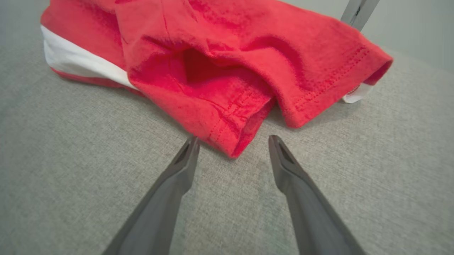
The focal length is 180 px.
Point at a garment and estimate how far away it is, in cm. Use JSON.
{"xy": [220, 53], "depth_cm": 11.8}
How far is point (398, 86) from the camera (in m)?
0.18
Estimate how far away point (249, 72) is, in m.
0.12
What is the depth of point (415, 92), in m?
0.18
